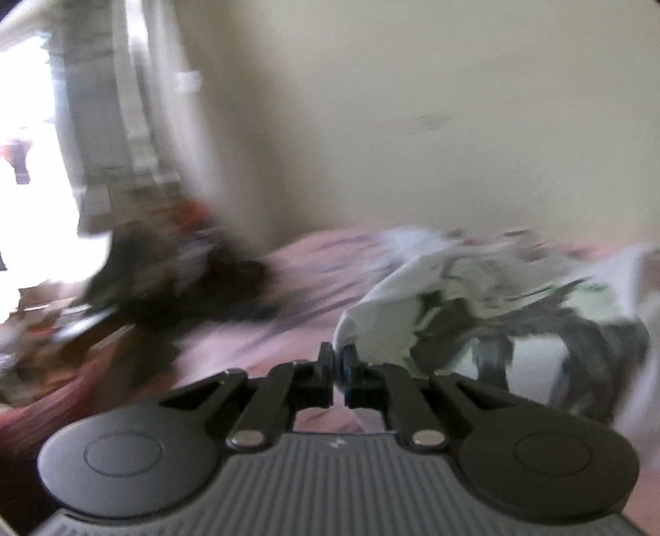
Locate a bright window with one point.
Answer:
(29,144)

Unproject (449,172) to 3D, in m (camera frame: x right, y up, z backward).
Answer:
(0.192, 0.187, -0.491)

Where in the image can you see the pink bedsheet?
[264,334]

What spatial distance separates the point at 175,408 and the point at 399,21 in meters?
0.575

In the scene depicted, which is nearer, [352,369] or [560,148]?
[352,369]

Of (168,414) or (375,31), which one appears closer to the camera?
(168,414)

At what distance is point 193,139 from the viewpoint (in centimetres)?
77.1

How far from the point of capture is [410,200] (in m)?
0.590

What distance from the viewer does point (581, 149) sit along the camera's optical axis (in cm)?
29.8

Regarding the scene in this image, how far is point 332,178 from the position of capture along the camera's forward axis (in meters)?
0.713

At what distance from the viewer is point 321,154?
0.691 meters

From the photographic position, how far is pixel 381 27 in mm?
398

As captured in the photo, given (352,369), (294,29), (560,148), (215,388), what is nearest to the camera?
(215,388)

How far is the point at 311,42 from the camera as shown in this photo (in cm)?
50.9

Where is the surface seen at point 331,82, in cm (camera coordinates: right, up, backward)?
(-1.7, 40.9, -54.6)

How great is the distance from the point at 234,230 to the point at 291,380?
817mm

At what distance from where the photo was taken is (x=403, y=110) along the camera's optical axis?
19.03 inches

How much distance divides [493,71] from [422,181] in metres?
0.255

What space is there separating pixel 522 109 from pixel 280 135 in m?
0.609
